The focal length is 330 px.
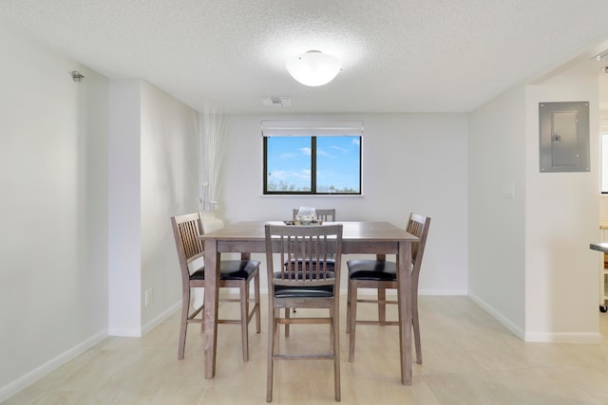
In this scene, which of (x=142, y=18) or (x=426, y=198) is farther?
(x=426, y=198)

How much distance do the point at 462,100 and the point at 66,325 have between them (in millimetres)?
3775

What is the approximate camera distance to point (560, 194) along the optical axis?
258 cm

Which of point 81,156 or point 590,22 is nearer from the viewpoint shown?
point 590,22

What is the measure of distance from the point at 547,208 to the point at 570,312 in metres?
0.83

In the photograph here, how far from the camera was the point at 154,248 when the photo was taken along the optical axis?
2887 millimetres

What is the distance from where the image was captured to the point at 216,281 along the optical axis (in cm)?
206

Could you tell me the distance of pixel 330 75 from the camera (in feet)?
6.64

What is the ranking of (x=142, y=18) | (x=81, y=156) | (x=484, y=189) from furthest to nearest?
(x=484, y=189) → (x=81, y=156) → (x=142, y=18)

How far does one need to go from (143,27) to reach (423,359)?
272 cm

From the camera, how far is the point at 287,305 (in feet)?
6.11

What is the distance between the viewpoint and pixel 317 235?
5.78 feet

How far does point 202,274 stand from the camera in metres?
2.33

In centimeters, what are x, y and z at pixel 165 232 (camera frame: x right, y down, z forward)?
(-129, 28, 309)

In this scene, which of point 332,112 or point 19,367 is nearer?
point 19,367

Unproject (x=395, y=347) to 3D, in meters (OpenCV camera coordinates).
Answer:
(0.68, 1.08, 2.47)

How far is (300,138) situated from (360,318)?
2120 millimetres

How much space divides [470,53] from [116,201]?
2.84 meters

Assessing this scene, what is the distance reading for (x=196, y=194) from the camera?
3801 millimetres

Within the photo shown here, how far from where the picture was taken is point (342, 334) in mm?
2703

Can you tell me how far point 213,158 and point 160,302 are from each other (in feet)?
5.17

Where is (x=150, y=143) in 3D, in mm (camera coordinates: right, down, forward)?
(-1314, -504, 2830)

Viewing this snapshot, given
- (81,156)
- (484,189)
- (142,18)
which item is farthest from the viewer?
(484,189)
